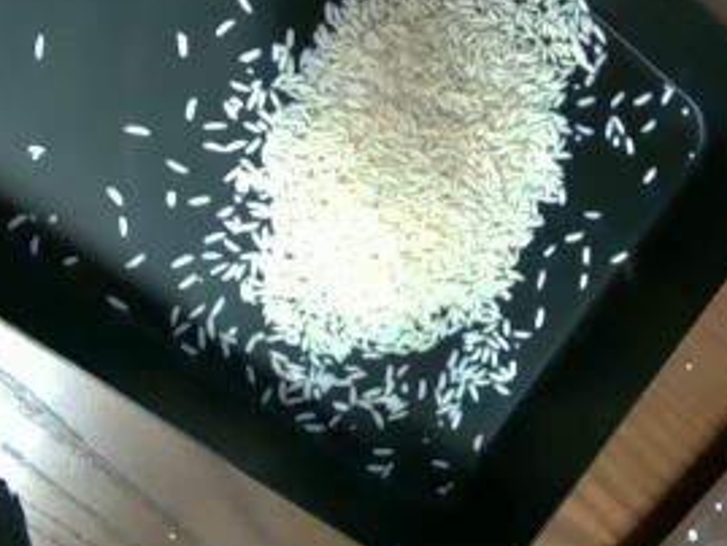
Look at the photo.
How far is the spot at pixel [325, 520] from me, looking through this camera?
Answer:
approximately 0.268 m
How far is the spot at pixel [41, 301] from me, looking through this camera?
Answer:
approximately 0.261 m
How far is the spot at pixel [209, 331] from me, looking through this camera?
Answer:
approximately 0.281 m
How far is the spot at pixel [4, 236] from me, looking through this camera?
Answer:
approximately 0.264 m
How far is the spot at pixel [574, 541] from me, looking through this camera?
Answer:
approximately 0.326 m
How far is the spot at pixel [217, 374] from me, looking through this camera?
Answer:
approximately 0.284 m
